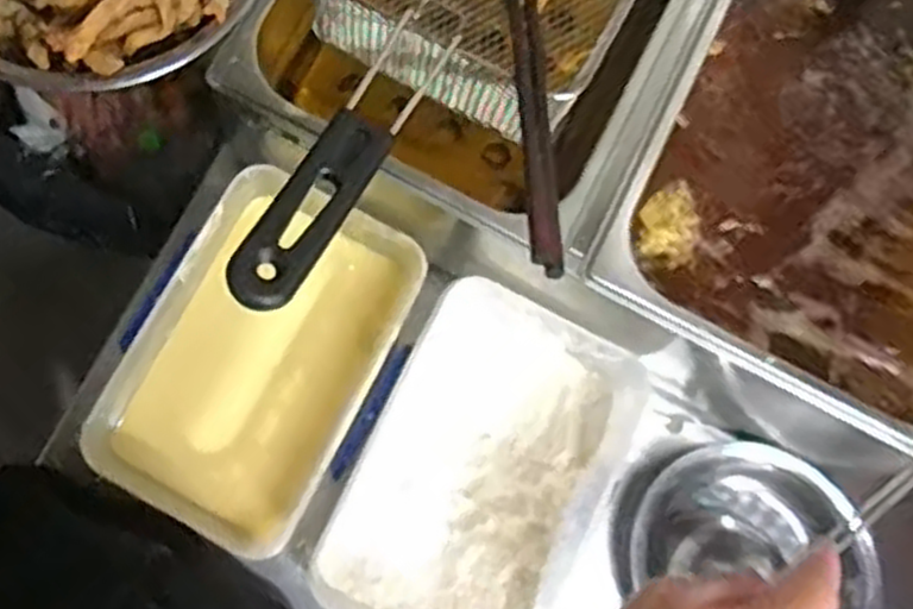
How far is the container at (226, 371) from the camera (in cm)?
68.6
